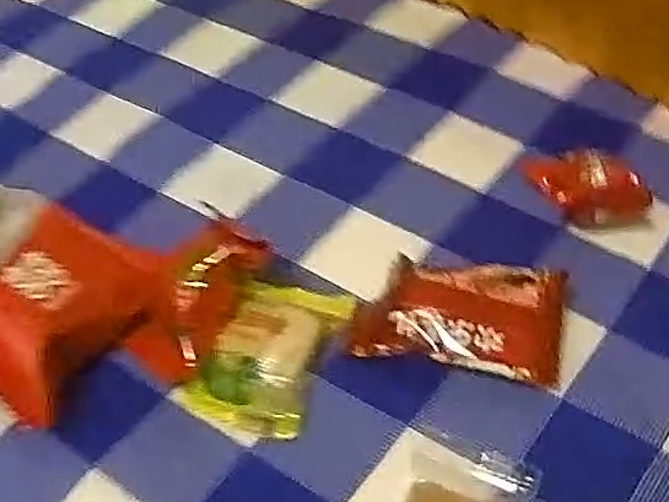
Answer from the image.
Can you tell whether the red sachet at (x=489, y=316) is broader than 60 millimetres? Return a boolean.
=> False
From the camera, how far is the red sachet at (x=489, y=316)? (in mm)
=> About 231 millimetres
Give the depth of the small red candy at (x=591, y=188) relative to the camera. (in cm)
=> About 25.6 centimetres
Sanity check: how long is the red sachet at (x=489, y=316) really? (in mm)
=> About 52 millimetres
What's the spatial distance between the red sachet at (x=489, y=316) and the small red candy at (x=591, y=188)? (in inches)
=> About 2.1 inches
